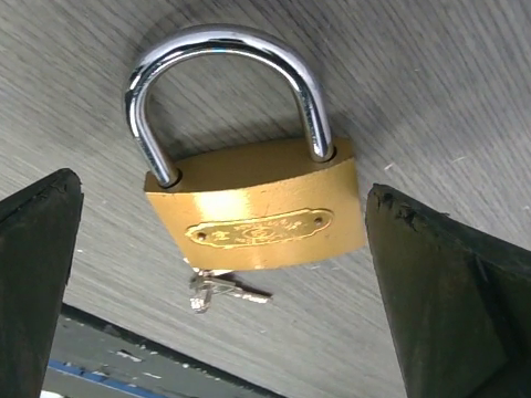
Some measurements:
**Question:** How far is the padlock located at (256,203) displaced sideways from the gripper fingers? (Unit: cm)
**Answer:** 1.0 right

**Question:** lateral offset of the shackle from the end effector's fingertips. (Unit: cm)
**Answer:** 0.2 right

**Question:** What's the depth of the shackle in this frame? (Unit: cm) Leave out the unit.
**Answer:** 11.9

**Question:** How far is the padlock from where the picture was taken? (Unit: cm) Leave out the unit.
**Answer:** 14.7

